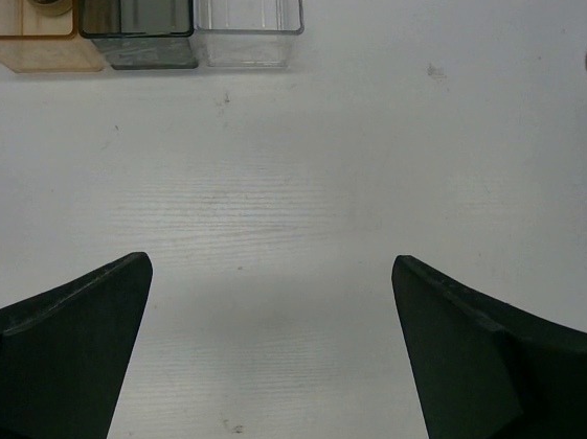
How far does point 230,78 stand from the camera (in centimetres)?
35.3

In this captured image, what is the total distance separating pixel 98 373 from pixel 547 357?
105 millimetres

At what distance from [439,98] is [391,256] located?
0.152m

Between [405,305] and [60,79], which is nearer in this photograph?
[405,305]

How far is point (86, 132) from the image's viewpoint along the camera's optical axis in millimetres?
336

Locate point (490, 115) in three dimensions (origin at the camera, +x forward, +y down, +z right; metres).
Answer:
(0.377, -0.096, 0.182)

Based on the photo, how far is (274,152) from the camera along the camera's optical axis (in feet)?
1.154

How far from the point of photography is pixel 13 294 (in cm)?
31.8

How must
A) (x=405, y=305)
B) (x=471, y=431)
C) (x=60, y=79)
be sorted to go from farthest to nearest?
(x=60, y=79) → (x=405, y=305) → (x=471, y=431)

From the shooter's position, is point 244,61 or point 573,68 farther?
point 573,68

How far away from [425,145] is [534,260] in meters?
0.143

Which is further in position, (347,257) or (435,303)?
(347,257)

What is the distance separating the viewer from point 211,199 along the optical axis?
34.2cm

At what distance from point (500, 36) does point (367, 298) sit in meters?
0.278

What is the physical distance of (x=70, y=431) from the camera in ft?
0.314

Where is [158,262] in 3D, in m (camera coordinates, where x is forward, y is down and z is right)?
(0.333, 0.036, -0.111)

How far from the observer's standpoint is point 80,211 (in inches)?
12.97

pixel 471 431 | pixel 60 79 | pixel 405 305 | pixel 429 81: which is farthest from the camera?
pixel 429 81

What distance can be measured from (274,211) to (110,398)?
9.45 inches

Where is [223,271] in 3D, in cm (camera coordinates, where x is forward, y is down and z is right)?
(33.8, 4.3, -5.8)

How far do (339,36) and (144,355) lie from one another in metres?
0.322

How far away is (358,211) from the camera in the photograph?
13.98 inches

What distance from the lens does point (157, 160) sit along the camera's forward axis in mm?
340
